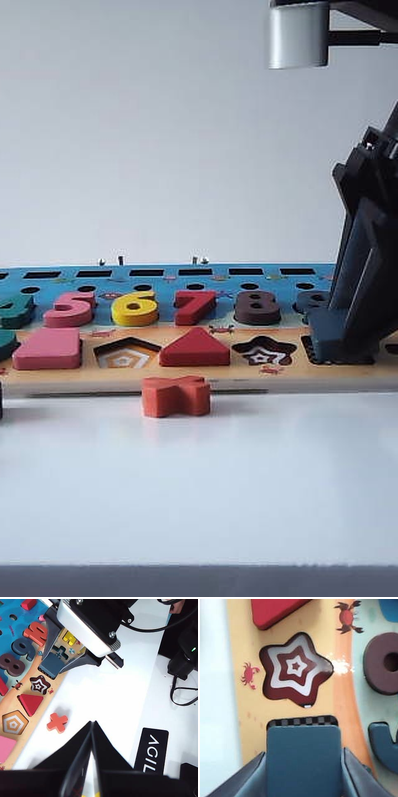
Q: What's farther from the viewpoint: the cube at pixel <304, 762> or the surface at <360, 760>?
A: The surface at <360, 760>.
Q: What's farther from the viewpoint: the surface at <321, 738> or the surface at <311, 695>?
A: The surface at <311, 695>.
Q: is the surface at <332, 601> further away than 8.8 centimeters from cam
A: Yes.
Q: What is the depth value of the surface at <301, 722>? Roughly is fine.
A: ~14 centimeters.
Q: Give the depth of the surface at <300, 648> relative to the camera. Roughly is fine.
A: ~15 centimeters.
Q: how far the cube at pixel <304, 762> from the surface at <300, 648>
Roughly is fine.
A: ~6 centimeters.
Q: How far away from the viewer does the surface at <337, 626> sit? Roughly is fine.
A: ~14 centimeters.
